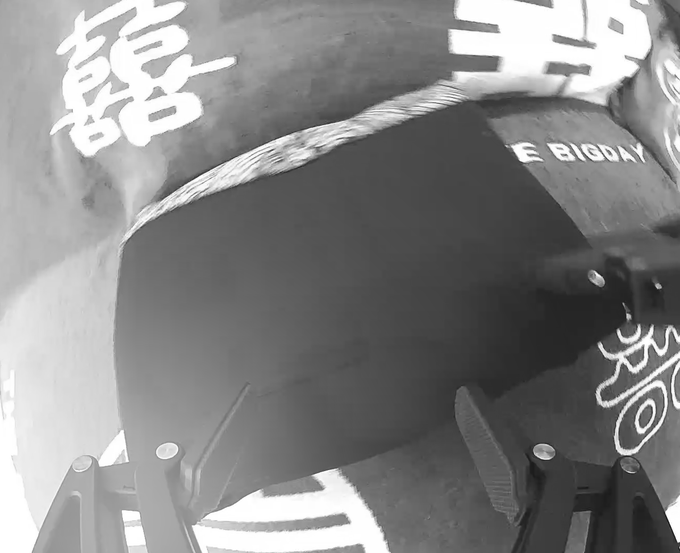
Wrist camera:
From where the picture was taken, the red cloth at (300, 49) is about 20 centimetres away.
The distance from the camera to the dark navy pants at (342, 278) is 20 centimetres.
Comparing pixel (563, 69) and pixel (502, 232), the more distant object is pixel (563, 69).
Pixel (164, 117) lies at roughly 21 centimetres from the camera.
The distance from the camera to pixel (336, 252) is 21 centimetres.
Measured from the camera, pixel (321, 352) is 19 centimetres away.
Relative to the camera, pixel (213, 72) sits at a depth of 19 centimetres.
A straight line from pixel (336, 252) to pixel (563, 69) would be 33 centimetres long.
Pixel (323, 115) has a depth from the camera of 25 centimetres.
